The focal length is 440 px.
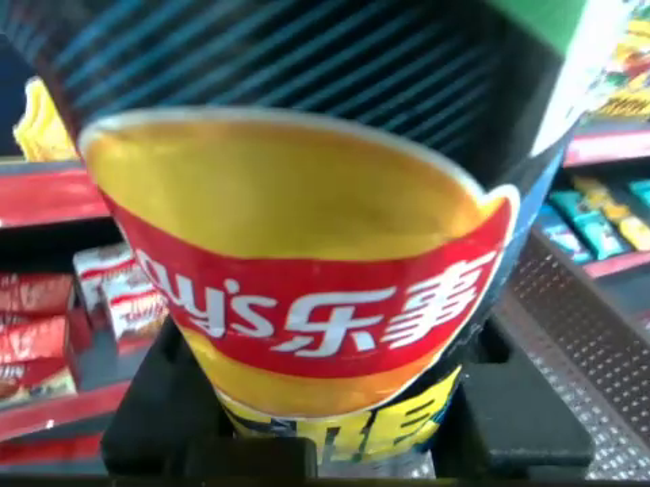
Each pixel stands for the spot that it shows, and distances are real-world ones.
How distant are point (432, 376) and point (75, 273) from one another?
0.628 m

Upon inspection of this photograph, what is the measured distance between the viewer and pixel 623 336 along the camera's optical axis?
0.461 meters

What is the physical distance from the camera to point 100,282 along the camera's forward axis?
0.567 meters

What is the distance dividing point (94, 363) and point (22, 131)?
0.408m

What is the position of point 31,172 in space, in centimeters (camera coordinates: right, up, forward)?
(-22.9, 5.5, 32.9)

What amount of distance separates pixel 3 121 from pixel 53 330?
0.324 m

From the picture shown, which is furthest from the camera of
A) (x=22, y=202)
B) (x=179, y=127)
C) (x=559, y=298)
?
(x=559, y=298)

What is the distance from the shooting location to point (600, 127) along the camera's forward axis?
60.0 cm

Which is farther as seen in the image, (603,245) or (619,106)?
(603,245)

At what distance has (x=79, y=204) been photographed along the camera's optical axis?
0.349 m

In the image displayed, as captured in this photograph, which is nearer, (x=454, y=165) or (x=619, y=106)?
(x=454, y=165)

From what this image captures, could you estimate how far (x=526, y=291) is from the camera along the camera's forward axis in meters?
0.537

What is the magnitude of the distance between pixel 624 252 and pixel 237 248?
45.72 inches

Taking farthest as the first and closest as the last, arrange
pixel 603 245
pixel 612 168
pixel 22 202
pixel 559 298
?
pixel 612 168, pixel 603 245, pixel 559 298, pixel 22 202

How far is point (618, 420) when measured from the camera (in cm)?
47.0

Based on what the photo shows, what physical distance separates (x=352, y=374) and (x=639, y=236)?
1209mm

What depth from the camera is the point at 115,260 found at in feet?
1.939

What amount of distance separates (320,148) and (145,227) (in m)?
0.022

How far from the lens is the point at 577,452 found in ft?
0.237

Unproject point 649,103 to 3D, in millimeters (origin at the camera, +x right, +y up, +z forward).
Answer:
(428, 186, 626)

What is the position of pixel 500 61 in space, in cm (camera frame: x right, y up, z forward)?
(1.4, 1.4, 3.7)

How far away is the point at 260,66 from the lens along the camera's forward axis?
34 mm

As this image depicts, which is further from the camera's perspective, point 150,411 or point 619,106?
point 619,106
